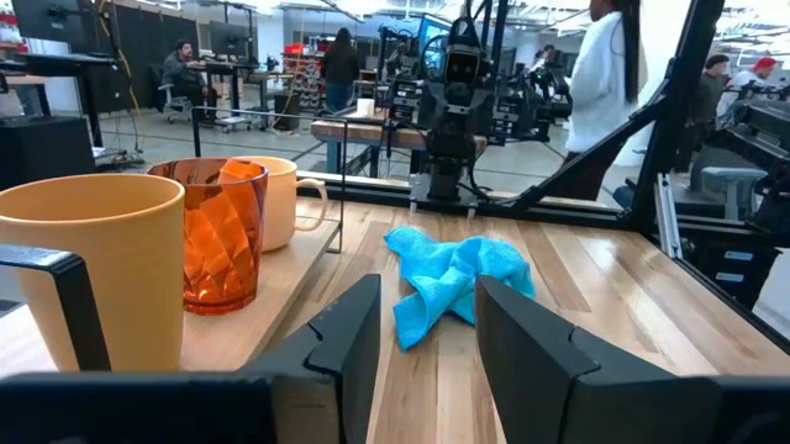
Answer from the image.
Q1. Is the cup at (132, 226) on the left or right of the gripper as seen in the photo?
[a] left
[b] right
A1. [a] left

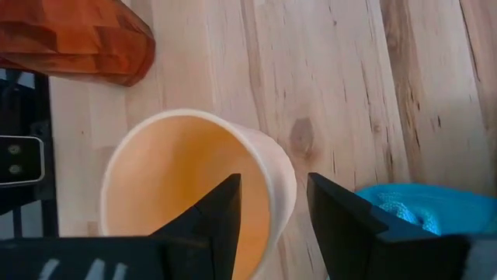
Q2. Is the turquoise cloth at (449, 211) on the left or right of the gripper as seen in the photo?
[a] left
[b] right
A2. [b] right

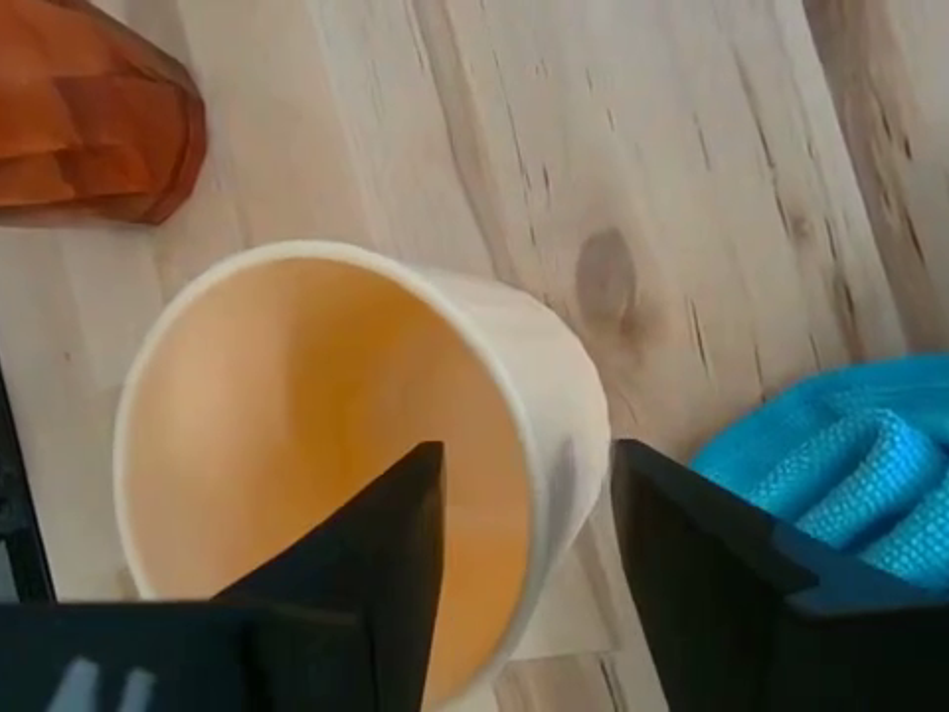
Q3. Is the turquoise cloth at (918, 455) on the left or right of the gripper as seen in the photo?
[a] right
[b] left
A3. [a] right

